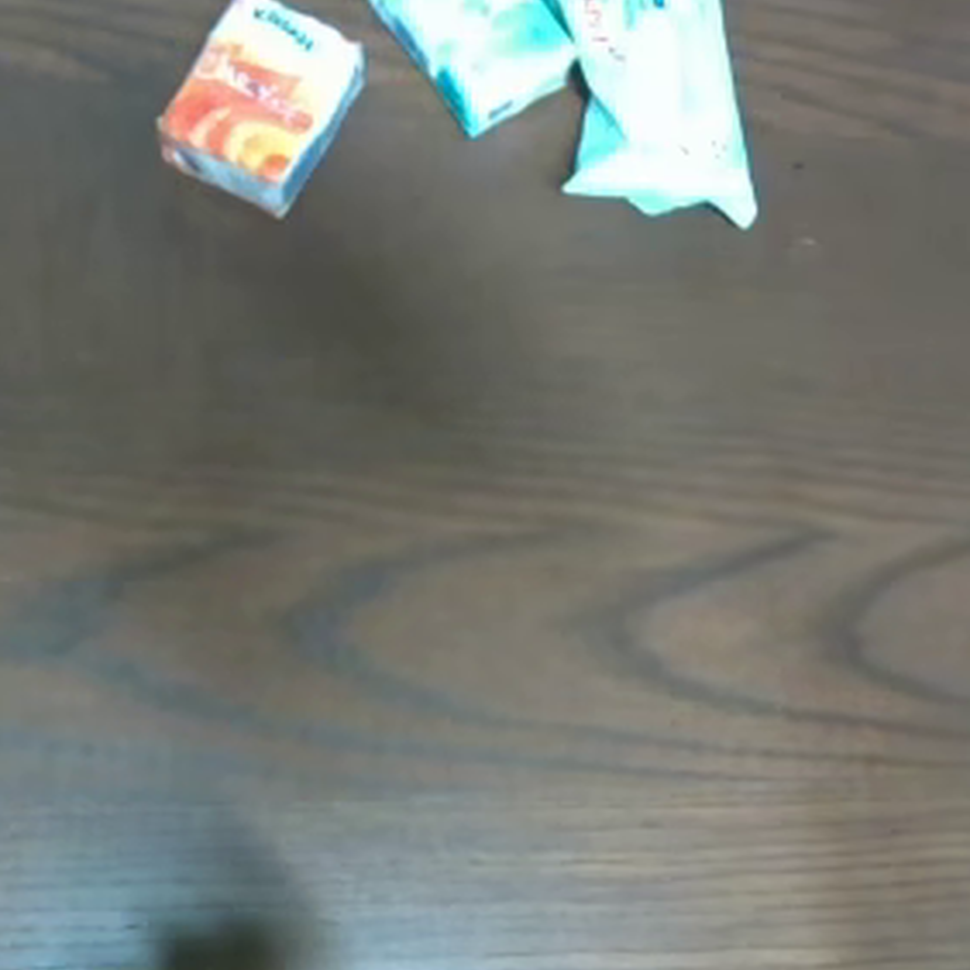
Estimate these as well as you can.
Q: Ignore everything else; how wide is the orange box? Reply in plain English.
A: About 56 mm, judging by the image.
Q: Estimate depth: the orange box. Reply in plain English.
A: I'd estimate 421 mm.
